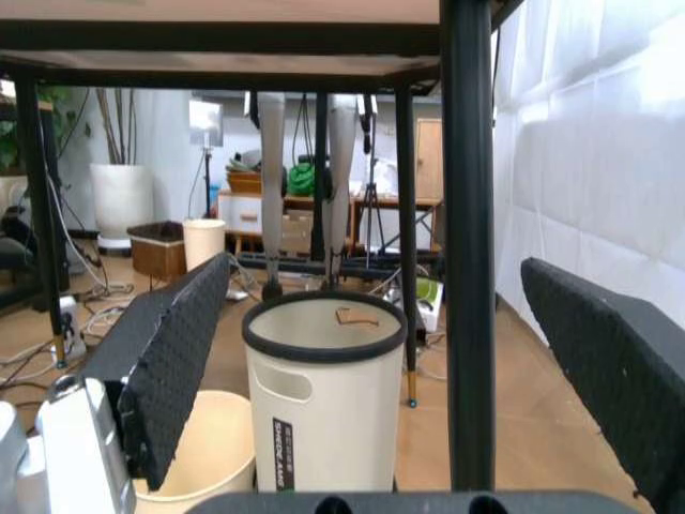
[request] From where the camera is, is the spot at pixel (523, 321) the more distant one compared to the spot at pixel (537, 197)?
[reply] yep
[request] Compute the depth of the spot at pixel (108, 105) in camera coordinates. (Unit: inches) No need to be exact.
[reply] approximately 99 inches
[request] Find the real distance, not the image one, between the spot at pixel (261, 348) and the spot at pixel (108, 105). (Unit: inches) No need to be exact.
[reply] approximately 110 inches
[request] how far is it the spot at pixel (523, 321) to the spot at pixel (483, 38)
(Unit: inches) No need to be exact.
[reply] approximately 67 inches
